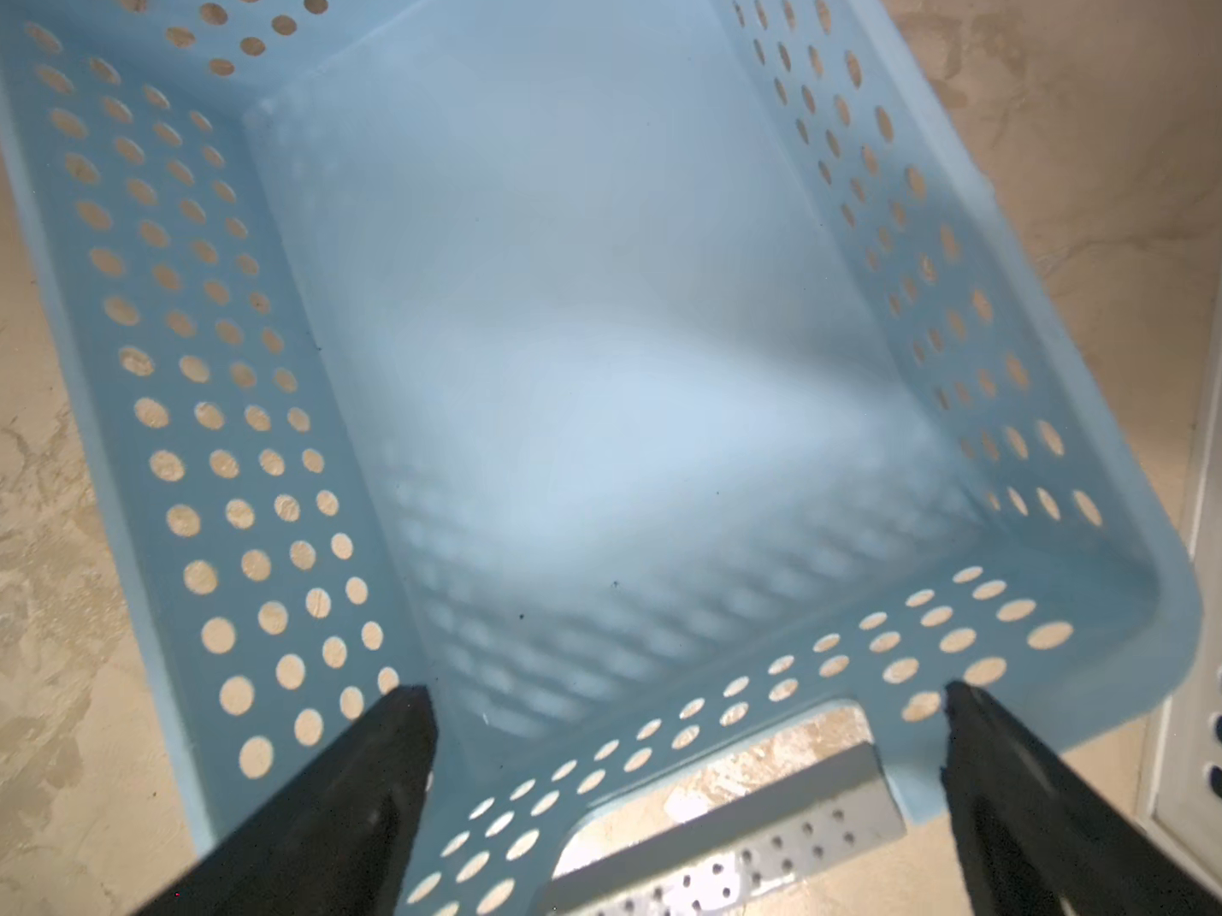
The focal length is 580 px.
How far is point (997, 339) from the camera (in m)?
0.130
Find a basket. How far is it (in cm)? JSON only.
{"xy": [588, 404], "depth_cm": 21.4}
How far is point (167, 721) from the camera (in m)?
0.132
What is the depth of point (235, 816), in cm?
13.3
